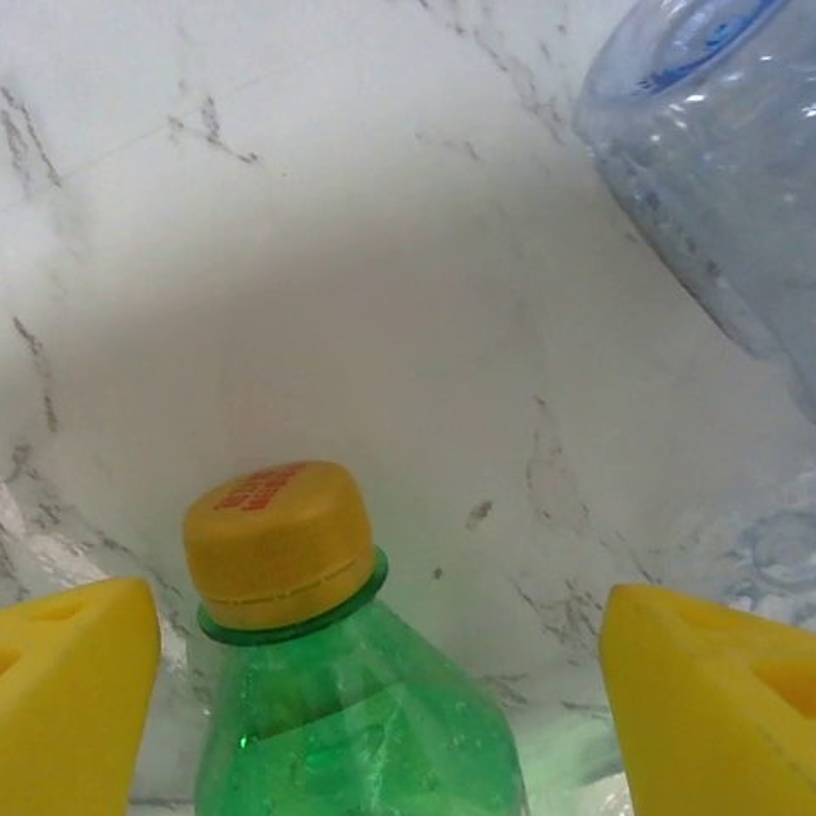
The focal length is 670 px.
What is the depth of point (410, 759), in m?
0.105
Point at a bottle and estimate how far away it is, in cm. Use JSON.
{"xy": [342, 718], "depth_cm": 10.3}
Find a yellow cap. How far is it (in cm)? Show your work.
Location: (281, 551)
Opposite edges: (193, 575), (367, 517)
Size in the image = sqrt((367 - 193)^2 + (575 - 517)^2) = 183 px
True size ≈ 2.9 cm
Depth = focal length * true size / size in the image = 670 * 2.9 / 183 = 10.6 cm
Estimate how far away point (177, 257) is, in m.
0.111
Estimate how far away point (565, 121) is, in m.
0.123
